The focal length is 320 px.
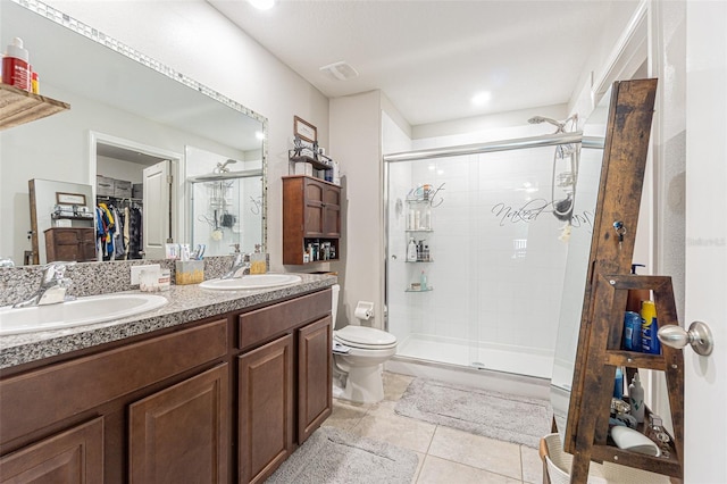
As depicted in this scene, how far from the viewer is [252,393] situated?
130 centimetres

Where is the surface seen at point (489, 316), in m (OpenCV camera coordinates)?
(1.24, 0.73, 3.14)

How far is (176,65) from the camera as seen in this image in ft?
5.39

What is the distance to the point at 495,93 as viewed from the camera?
2918mm

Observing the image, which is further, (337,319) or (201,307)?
(337,319)

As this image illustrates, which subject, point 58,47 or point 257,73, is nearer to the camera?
point 58,47

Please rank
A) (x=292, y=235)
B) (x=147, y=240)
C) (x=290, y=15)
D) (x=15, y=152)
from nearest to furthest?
(x=15, y=152)
(x=147, y=240)
(x=290, y=15)
(x=292, y=235)

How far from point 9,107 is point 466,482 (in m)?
2.32

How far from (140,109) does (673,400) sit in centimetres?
221

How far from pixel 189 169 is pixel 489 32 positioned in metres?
2.05

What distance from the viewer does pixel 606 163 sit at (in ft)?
3.24

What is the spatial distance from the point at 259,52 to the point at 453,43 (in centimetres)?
134

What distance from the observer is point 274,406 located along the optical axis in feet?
4.67

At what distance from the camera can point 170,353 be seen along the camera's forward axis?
38.4 inches

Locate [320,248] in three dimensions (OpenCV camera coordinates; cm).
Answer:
(-36, 5, 265)

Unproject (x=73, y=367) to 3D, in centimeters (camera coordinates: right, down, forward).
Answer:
(-69, 30, 75)

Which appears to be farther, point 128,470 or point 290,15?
point 290,15

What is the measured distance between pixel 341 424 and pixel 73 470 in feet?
4.79

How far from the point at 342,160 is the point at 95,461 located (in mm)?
2568

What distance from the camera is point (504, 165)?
3.06m

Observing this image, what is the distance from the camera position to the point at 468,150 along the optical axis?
2.69 meters

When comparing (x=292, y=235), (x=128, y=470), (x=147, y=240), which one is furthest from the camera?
(x=292, y=235)

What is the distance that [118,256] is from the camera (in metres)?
1.40
